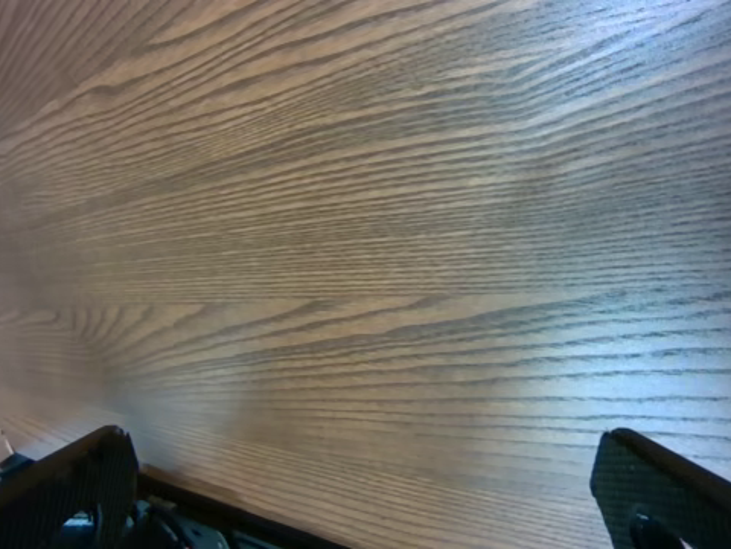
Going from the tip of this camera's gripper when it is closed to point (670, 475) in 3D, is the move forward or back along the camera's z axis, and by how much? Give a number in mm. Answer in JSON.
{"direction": "back", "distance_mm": 22}

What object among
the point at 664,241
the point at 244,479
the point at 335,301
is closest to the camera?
the point at 664,241

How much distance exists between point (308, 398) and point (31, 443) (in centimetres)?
69.8

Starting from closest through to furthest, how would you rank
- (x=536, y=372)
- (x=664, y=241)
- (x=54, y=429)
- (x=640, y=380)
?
(x=664, y=241), (x=640, y=380), (x=536, y=372), (x=54, y=429)

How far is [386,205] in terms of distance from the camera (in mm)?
235

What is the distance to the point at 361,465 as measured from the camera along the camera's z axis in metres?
0.325

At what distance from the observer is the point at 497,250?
0.698 feet

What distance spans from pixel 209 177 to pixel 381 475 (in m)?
0.215

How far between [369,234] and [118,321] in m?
0.299

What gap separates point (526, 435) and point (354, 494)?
0.498ft

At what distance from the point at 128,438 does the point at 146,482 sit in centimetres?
51.9

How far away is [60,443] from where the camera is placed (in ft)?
2.264

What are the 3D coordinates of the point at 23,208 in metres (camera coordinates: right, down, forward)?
(-0.318, -0.062, 0.455)

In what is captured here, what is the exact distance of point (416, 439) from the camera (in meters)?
0.287

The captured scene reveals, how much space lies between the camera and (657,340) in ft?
0.626

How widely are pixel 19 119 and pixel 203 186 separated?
21.5 cm

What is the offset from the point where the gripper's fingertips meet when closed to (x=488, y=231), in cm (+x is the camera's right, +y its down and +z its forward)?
(5.3, -5.3, 11.7)

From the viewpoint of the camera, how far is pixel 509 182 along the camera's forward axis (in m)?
0.198

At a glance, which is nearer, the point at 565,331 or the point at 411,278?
the point at 565,331

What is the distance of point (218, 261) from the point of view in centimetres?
32.3

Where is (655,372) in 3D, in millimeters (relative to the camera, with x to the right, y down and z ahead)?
(116, 39, 196)

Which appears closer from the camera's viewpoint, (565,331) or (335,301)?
(565,331)

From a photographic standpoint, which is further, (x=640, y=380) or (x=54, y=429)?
(x=54, y=429)

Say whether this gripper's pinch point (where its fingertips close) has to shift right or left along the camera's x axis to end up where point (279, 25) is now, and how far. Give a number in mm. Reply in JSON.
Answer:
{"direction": "left", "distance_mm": 40}

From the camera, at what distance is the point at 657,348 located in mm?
192

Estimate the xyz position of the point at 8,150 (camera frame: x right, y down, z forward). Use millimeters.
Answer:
(-312, -108, 426)

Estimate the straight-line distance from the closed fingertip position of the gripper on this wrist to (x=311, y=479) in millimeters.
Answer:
297
